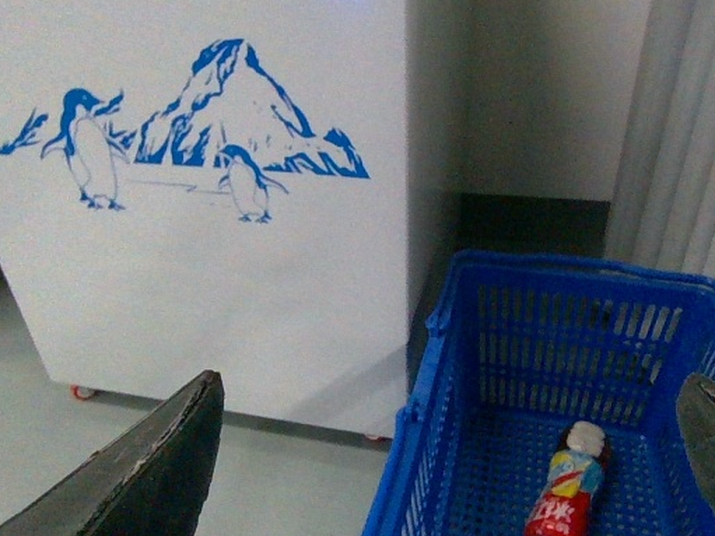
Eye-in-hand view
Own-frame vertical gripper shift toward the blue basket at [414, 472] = down
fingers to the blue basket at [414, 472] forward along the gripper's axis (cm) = 22
